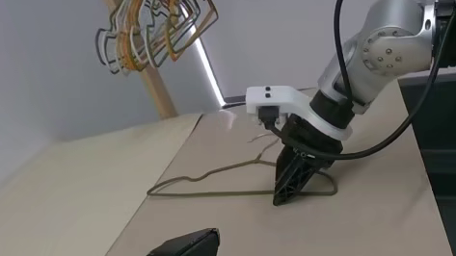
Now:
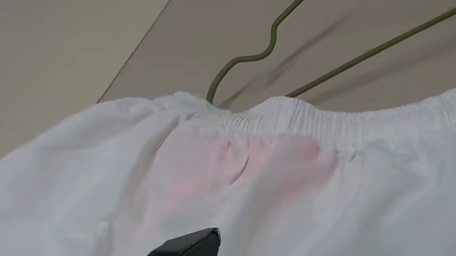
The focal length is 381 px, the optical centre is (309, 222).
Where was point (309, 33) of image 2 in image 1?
[246, 228]
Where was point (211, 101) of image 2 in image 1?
out of view
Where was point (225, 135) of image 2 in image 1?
out of view
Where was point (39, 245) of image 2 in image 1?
out of view
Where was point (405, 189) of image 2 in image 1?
out of view
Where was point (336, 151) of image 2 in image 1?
out of view
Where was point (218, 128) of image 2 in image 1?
out of view
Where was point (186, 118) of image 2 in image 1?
out of view
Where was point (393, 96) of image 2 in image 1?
out of view
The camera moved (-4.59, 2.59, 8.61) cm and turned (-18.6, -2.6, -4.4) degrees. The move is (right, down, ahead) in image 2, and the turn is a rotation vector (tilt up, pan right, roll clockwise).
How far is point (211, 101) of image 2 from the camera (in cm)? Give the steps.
In image 1: out of view, so can't triangulate
Estimated depth ≈ 28.2 cm
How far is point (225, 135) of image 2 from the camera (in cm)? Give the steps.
In image 1: out of view, so can't triangulate
Estimated depth ≈ 24.2 cm
